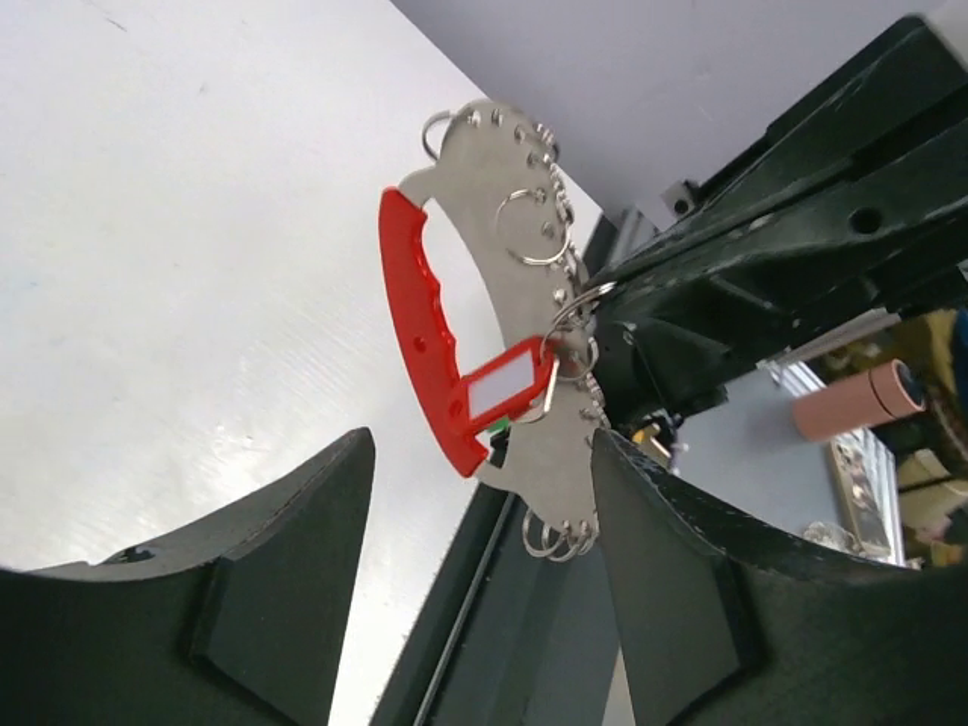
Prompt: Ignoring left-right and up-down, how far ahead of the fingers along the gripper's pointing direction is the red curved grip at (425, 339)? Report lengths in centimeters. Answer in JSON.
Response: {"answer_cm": 5}

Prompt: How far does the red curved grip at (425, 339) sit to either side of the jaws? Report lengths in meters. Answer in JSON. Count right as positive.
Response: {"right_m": -0.02}

